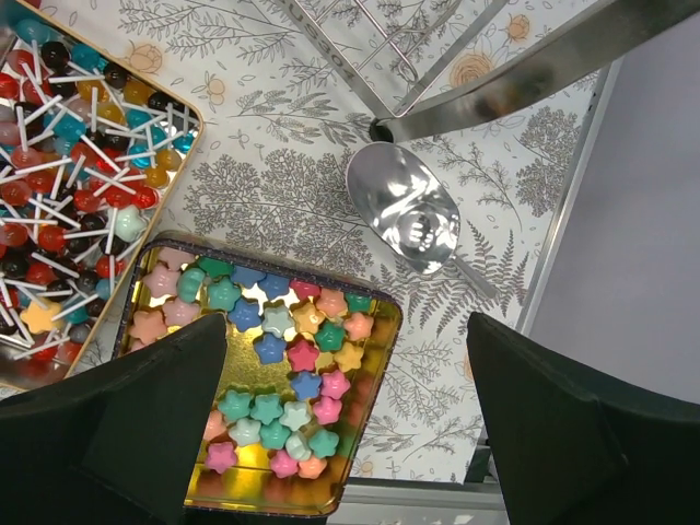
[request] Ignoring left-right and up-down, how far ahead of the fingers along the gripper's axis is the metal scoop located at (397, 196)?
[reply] 135 mm
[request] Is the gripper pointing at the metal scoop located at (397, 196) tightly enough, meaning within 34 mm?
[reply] no
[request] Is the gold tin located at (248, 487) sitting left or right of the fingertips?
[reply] left
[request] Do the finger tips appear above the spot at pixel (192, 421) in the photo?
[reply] yes
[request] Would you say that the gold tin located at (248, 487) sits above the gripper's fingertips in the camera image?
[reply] no
